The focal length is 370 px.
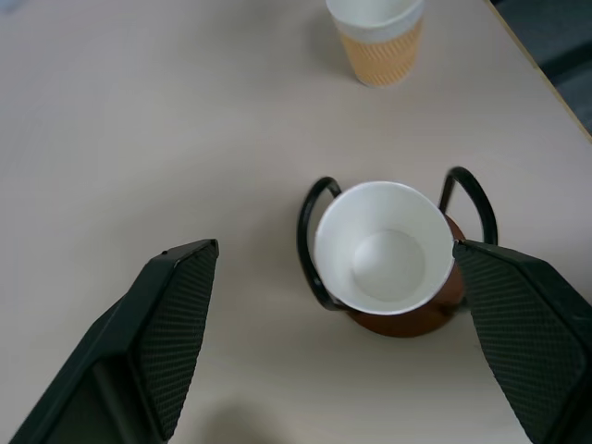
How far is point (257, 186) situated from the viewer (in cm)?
32.7

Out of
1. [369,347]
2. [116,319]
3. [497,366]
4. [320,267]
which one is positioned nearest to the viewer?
[116,319]

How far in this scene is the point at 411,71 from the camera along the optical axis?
1.041 ft

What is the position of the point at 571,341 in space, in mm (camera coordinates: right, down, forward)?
(46, 20, 61)

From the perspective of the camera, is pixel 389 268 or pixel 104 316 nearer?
pixel 104 316

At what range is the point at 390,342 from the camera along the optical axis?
271 mm

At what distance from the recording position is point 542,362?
6.7 centimetres

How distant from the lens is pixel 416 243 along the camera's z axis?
0.27 meters

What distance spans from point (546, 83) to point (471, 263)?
0.907 ft

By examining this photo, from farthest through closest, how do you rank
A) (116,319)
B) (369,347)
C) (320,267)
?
(369,347) > (320,267) > (116,319)

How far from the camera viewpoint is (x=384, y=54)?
269 mm

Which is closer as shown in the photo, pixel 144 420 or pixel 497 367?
pixel 144 420

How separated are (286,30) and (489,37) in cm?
18.4

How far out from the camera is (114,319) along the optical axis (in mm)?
63

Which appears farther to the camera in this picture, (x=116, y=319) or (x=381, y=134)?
(x=381, y=134)

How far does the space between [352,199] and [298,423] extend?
0.18 meters

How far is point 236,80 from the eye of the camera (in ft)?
1.17

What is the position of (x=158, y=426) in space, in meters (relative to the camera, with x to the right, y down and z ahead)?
(-0.025, 0.038, 0.066)

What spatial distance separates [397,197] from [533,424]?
0.520 ft

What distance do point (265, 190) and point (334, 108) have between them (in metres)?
0.10

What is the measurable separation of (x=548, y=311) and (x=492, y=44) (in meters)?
0.32

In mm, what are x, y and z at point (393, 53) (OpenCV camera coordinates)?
(72, -126, 268)

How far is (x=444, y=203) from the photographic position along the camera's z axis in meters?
0.21
